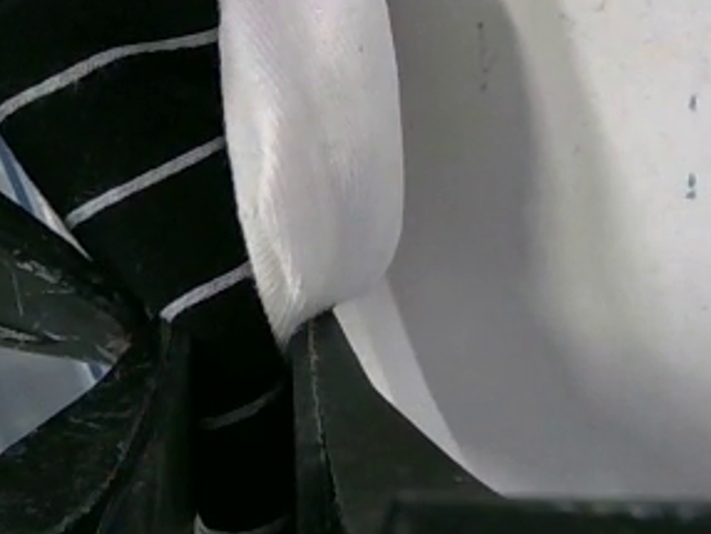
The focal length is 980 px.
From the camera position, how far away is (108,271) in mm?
125

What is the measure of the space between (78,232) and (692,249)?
75mm

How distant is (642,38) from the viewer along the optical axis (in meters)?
0.110

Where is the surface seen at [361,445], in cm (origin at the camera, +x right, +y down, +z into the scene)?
(0.0, 1.6, 9.2)

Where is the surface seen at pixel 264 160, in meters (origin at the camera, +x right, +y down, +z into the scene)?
(-0.011, -0.013, 0.114)

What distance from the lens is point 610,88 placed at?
117 mm

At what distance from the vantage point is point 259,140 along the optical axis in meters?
0.114

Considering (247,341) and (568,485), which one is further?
(568,485)

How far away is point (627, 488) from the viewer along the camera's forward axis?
0.142 metres

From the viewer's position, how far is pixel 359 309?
0.189 m

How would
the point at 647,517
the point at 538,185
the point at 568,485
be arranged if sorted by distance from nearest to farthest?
the point at 647,517
the point at 538,185
the point at 568,485

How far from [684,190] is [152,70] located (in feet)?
0.214

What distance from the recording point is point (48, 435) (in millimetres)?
93

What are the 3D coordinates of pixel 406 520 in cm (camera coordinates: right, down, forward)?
(0.2, 0.9, 3.5)

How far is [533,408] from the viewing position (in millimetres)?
154

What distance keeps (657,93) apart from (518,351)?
2.06 inches

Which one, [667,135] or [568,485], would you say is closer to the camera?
[667,135]

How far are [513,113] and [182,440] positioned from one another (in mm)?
61

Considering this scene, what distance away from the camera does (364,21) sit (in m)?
0.116

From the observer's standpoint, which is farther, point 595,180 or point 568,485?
point 568,485

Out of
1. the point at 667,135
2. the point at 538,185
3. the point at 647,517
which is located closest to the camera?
the point at 647,517

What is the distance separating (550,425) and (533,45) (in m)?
0.059

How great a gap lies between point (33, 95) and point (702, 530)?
0.104 metres
